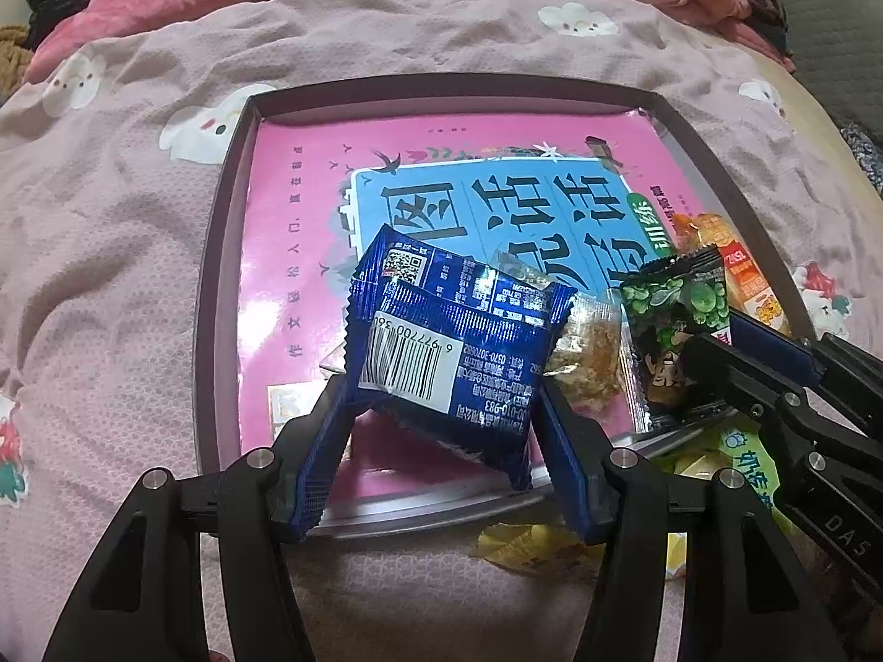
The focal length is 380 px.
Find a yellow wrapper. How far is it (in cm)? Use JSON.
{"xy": [529, 542], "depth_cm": 9.6}
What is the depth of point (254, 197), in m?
0.180
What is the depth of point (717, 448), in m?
0.133
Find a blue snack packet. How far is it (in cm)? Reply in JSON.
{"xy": [455, 351], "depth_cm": 10.2}
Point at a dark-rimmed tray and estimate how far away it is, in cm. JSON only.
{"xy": [219, 295], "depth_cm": 13.7}
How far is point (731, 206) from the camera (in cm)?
20.4
